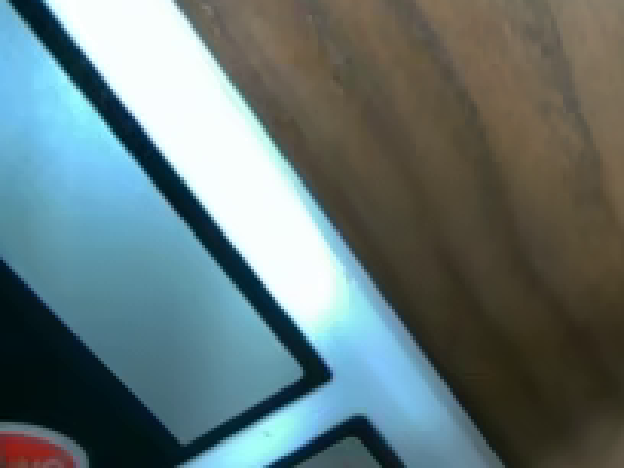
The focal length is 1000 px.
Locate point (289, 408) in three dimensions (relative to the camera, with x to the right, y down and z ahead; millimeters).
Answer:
(-2, 18, 107)

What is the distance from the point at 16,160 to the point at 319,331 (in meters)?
0.033

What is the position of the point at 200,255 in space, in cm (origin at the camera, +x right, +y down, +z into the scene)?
(-1.0, 0.2, 9.6)

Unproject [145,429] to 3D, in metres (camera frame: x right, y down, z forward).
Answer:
(-0.016, 0.019, 0.106)

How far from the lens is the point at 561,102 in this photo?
10.6cm

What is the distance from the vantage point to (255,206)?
0.312ft

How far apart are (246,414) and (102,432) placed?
0.014 metres

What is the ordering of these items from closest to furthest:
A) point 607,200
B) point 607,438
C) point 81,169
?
point 81,169
point 607,200
point 607,438

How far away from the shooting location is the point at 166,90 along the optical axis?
3.48 inches

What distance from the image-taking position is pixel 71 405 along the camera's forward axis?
103mm

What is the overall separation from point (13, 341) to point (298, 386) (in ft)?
0.090

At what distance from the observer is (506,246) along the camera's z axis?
0.116m

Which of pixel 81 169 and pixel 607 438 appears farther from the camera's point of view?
pixel 607 438

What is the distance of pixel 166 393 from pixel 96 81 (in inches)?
1.32

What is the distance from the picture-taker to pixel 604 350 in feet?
0.410

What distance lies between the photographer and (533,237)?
0.378 ft

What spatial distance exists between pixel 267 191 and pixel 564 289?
43mm

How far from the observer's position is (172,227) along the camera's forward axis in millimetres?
95

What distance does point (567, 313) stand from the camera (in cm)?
12.2

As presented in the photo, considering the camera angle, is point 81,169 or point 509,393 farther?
point 509,393

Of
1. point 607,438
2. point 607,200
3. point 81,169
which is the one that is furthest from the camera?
point 607,438

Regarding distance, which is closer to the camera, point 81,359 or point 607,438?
point 81,359
